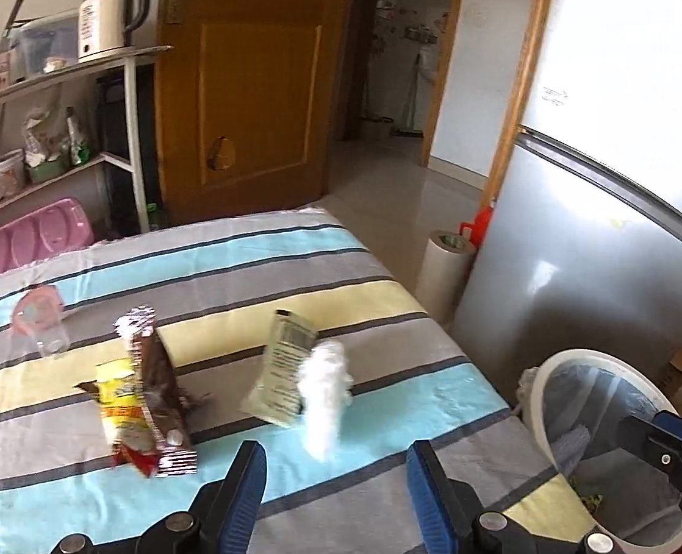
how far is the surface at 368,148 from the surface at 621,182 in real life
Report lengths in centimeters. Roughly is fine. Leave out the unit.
242
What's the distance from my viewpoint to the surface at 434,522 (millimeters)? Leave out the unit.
76
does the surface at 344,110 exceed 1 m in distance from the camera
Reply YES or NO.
YES
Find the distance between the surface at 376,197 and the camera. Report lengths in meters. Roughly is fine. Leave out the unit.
1.90
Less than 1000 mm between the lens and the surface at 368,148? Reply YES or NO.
NO
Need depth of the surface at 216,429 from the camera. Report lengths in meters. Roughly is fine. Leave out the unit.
0.19
